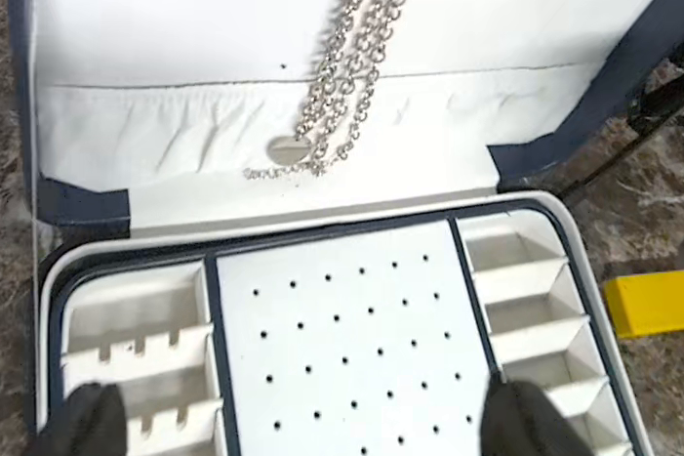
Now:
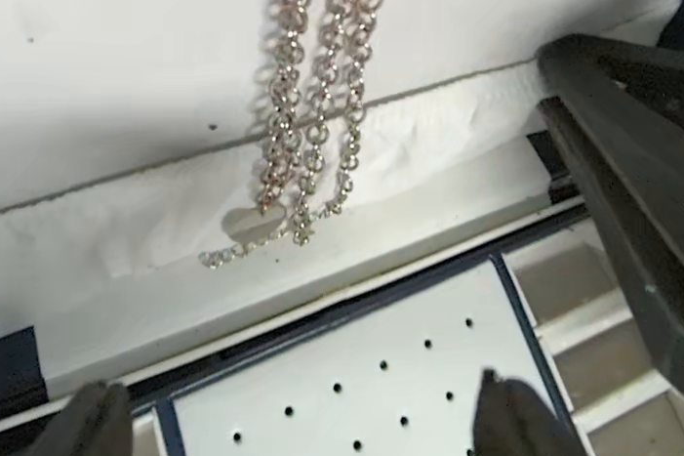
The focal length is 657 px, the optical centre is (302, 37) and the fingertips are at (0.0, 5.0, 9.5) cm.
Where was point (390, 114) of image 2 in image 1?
[395, 86]
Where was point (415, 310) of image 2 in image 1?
[389, 240]
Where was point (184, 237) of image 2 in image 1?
[241, 147]
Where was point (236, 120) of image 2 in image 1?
[298, 65]
